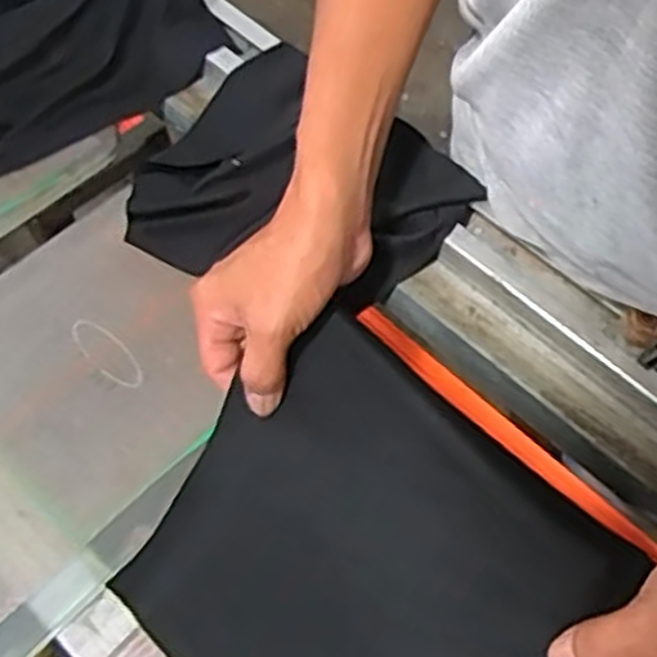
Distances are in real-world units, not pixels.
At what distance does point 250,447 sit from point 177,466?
0.138 ft

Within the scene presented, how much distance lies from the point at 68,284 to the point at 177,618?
8.47 inches

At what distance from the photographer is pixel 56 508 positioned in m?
0.498

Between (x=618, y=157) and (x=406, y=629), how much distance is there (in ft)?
0.868

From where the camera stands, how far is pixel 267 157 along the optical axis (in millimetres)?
583

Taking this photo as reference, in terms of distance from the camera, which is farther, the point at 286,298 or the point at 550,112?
the point at 286,298

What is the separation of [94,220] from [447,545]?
0.307m

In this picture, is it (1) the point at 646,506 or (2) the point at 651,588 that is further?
(1) the point at 646,506

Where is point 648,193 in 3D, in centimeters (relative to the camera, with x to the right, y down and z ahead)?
(12.8, -5.4, 32.4)

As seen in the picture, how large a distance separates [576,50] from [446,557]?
0.895 ft

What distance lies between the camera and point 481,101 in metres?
0.403

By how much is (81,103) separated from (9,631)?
34.4 centimetres

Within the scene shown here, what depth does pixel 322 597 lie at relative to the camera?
467mm

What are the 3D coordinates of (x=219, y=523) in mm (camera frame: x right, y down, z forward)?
(-56, 103, 489)

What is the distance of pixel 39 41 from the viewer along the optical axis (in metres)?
0.630

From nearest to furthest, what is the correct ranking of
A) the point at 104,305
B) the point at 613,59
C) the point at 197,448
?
the point at 613,59 < the point at 197,448 < the point at 104,305

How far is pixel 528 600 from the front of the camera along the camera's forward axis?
444 mm

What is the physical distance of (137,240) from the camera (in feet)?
1.894

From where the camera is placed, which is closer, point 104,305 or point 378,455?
point 378,455

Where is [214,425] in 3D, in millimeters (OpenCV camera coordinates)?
(-62, 53, 512)

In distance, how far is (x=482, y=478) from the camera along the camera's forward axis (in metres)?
0.465

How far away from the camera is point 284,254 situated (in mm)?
460

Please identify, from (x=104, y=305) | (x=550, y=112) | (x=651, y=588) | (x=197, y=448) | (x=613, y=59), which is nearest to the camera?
(x=613, y=59)
